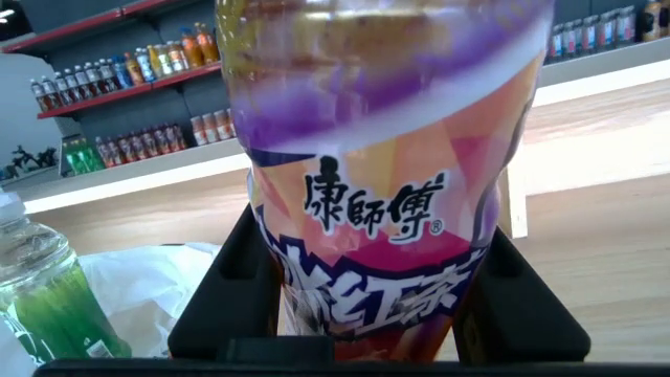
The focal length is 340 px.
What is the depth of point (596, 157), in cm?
47.7
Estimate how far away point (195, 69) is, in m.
1.950
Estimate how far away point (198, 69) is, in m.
1.949
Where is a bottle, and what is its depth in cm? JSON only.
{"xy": [205, 40], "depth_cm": 193.1}
